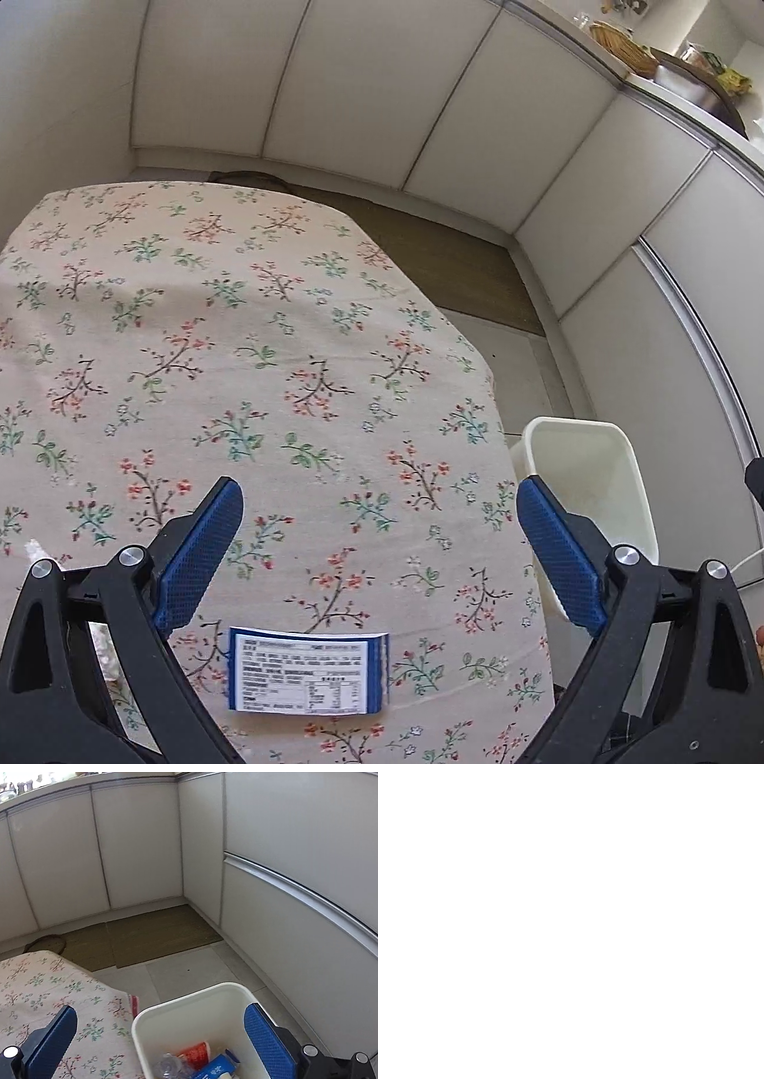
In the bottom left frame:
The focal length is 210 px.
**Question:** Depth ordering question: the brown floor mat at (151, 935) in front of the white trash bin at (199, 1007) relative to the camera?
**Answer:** No.

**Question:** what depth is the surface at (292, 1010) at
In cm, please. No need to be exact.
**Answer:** 56 centimetres.

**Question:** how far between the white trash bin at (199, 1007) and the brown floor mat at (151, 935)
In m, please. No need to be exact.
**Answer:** 0.66 metres.

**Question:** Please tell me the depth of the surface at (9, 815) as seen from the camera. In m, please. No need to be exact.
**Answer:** 0.59 metres.

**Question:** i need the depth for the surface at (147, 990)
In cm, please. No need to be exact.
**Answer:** 71 centimetres.

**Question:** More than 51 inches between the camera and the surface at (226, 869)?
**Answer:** No.

